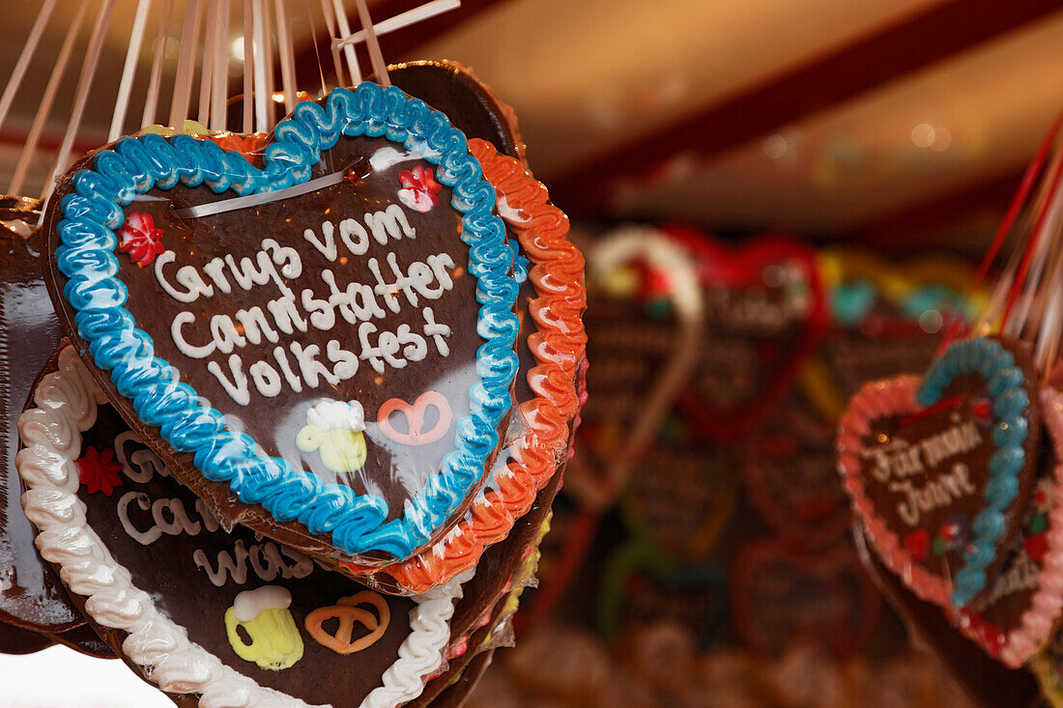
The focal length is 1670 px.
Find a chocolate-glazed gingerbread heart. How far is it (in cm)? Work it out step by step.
Pixel: (210, 573)
Endpoints: (18, 458), (414, 696)
Size in the image = sqrt((414 - 18)^2 + (696 - 458)^2) = 462 px
Physical size: about 19.0 cm
Distance = focal length * physical size / size in the image = 1670 * 19.0 / 462 = 68.7 cm
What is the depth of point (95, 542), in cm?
67.1
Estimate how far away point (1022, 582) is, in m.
1.00
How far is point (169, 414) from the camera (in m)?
0.62
